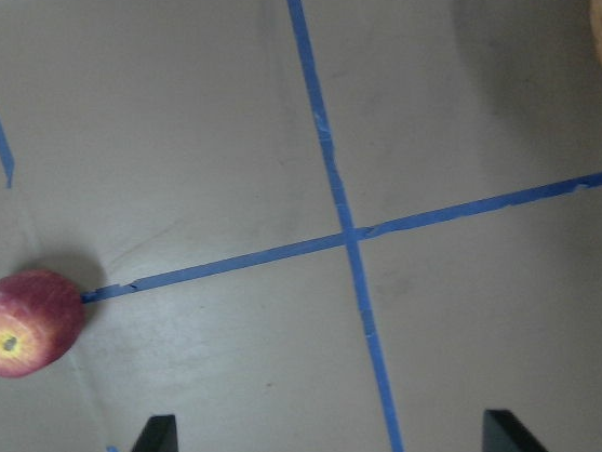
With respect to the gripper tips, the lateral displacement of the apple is 199 millimetres left.
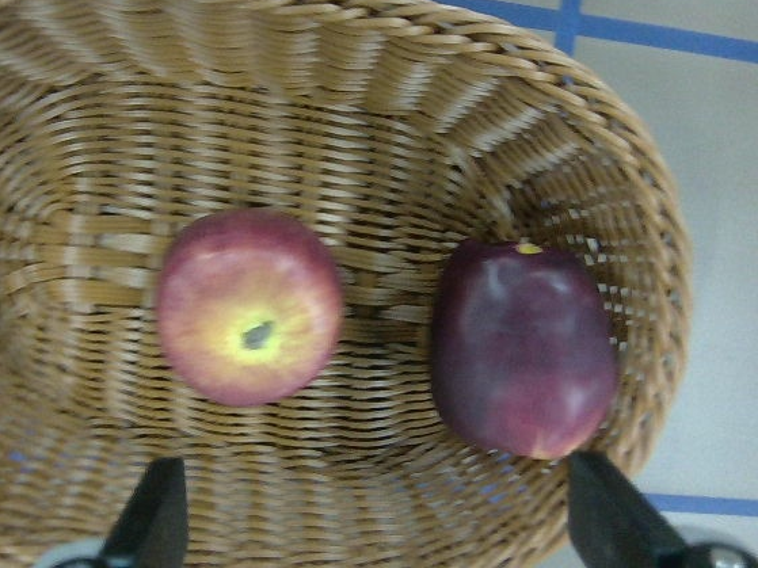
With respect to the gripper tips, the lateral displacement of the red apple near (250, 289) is 39 millimetres left.
